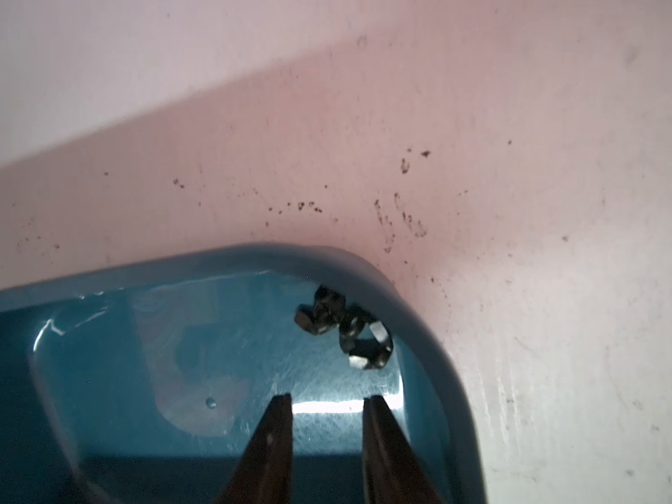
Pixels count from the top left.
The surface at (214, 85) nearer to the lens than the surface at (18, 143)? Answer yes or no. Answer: Yes.
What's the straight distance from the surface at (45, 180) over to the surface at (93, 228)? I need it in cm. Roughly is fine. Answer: 4 cm.
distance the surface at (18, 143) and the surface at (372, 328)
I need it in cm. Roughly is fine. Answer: 21 cm.
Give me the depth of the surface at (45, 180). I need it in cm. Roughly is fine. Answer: 15 cm.
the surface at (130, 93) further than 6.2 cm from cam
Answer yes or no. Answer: Yes.
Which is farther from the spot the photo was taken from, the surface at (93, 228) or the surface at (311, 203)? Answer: The surface at (93, 228).
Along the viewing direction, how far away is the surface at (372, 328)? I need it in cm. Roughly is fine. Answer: 13 cm.
